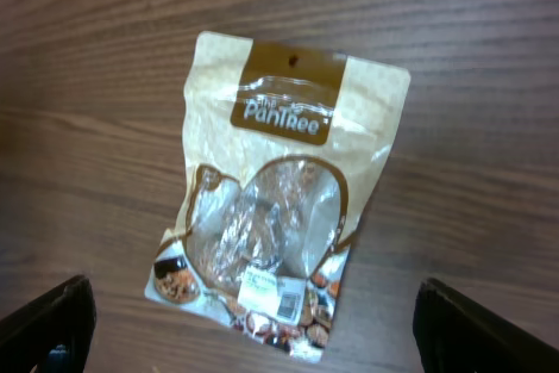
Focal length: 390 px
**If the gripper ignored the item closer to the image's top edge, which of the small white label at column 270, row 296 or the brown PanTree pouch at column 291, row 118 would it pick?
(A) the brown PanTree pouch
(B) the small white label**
(B)

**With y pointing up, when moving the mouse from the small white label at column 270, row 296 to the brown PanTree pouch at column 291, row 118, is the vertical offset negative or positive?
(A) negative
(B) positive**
(B)

